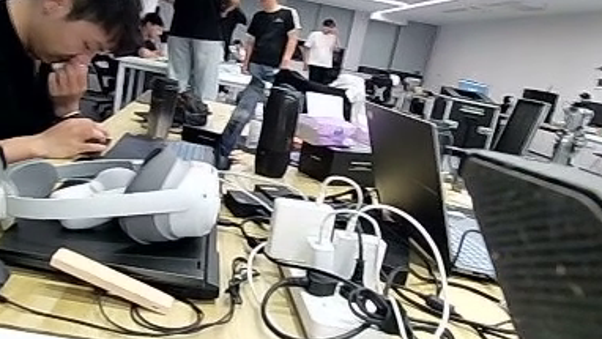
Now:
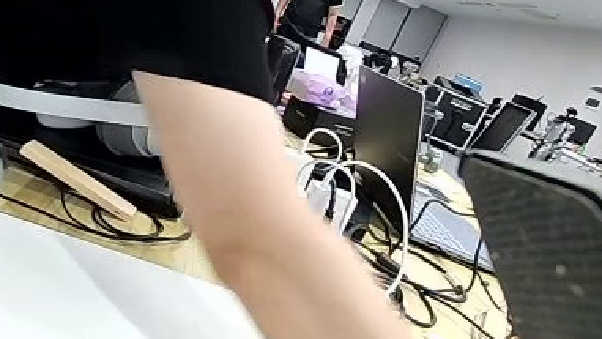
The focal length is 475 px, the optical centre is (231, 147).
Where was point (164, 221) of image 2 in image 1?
[203, 306]
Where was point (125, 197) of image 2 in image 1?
[159, 289]
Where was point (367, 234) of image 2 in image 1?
[410, 275]
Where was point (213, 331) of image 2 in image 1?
out of view
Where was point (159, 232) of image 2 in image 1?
[201, 320]
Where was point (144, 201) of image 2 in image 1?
[178, 288]
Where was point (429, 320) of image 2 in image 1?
out of view
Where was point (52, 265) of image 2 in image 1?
out of view
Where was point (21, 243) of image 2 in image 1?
out of view
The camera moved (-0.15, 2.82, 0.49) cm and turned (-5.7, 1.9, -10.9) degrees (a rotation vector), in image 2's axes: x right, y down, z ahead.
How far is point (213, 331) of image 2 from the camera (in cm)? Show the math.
Match in image 1: out of view, so can't triangulate
Depth by eye ~ 38.7 cm
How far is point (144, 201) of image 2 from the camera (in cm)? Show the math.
Match in image 1: (178, 288)
Lens distortion: small
With the camera's turn undone = (178, 288) rotated by (5.7, -1.9, 10.9) degrees = (143, 225)
Disparity in y = 225 - 201 = 24 px
Pixels from centre = 225 - 147 = 78 px
Depth = (focal length * move down - pixels from centre * move ahead) / disparity = (475 * 2.82 - 78 * 0.49) / 24 = (1339.5 - 38.22) / 24 = 1301.28 / 24 = 54.2 cm
